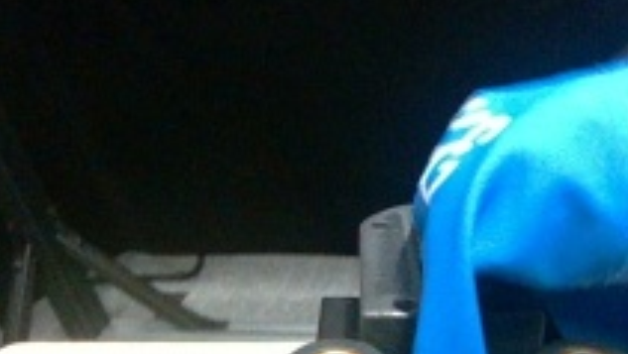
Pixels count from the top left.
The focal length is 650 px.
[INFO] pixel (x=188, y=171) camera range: 1.61 m.
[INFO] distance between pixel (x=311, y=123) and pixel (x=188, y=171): 0.35 m.
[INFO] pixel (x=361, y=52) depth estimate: 1.35 m.
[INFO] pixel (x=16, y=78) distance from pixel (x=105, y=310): 0.60 m.
